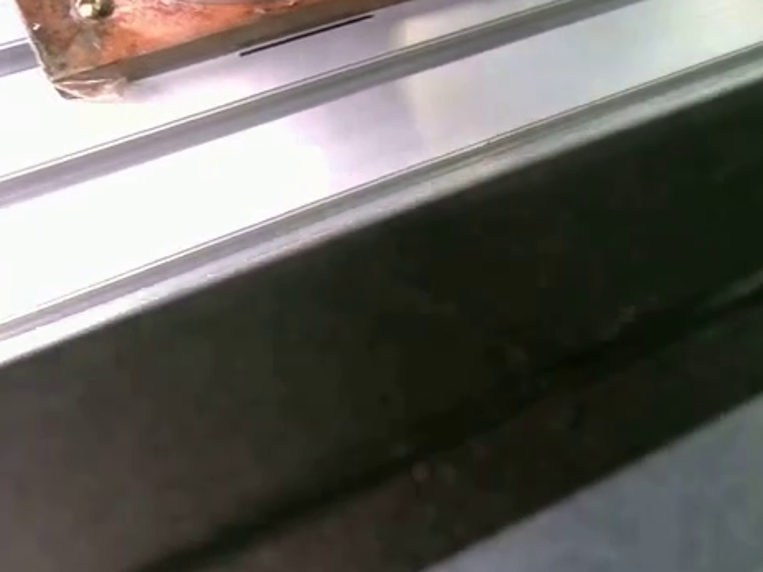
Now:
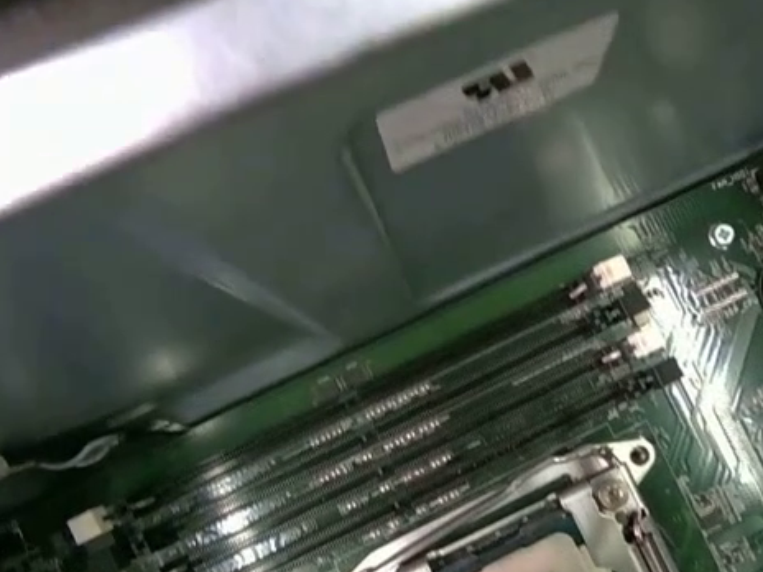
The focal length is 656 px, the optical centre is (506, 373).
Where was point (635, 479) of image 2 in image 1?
out of view
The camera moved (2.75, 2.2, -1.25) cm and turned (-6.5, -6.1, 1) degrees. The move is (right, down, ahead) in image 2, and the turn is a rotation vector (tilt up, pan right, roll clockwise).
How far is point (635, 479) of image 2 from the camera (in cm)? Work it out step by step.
Match in image 1: out of view, so can't triangulate
Estimated depth: about 18.6 cm
